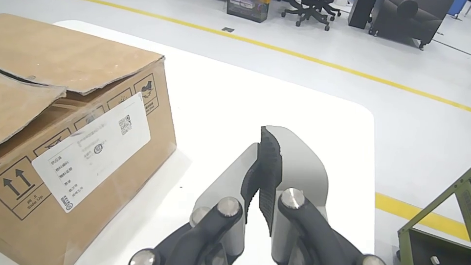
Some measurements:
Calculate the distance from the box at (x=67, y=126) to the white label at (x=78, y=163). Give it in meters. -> 0.042 metres.
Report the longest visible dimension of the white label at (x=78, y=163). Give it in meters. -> 0.127 metres.
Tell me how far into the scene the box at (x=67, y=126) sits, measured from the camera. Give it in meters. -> 0.203 metres.
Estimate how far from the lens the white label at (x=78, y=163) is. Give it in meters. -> 0.225 metres.
